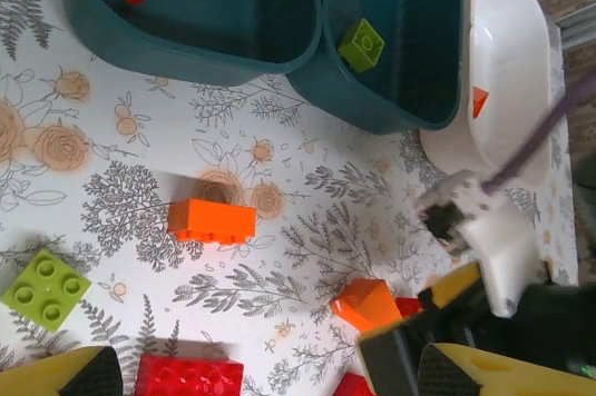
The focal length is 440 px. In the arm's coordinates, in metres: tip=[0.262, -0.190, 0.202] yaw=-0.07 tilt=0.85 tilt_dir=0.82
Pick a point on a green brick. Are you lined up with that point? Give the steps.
Green brick: at (48, 289)
Where the gripper would land if it went straight down: (73, 315)
Gap right in the image ≈ -0.017 m
Gap up in the image ≈ 0.015 m
Image right, in the arm's axes = (cos(yaw), sin(yaw)) = (cos(-0.07), sin(-0.07)) = (0.998, -0.070)
Image up, in the arm's axes = (-sin(yaw), cos(yaw)) = (0.070, 0.998)
Move = gap right × image right + gap up × image up = -0.017 × (0.998, -0.070) + 0.015 × (0.070, 0.998) = (-0.016, 0.016) m
Target = tip + move = (0.262, -0.190) + (-0.016, 0.016) = (0.246, -0.174) m
Distance to move = √((-0.016)² + 0.016²) = 0.023 m
Lined up (within 0.02 m)? 0.023 ≥ 0.02, so no
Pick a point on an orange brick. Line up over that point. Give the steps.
Orange brick: at (364, 305)
Where the gripper would land if it went straight down: (73, 315)
Gap right in the image ≈ 0.205 m
Gap up in the image ≈ -0.002 m
Image right, in the arm's axes = (cos(yaw), sin(yaw)) = (cos(-0.07), sin(-0.07)) = (0.998, -0.070)
Image up, in the arm's axes = (-sin(yaw), cos(yaw)) = (0.070, 0.998)
Move = gap right × image right + gap up × image up = 0.205 × (0.998, -0.070) + (-0.002) × (0.070, 0.998) = (0.204, -0.016) m
Target = tip + move = (0.262, -0.190) + (0.204, -0.016) = (0.466, -0.206) m
Distance to move = √(0.204² + (-0.016)²) = 0.205 m
Lined up before moving (within 0.02 m)? 0.205 ≥ 0.02, so no
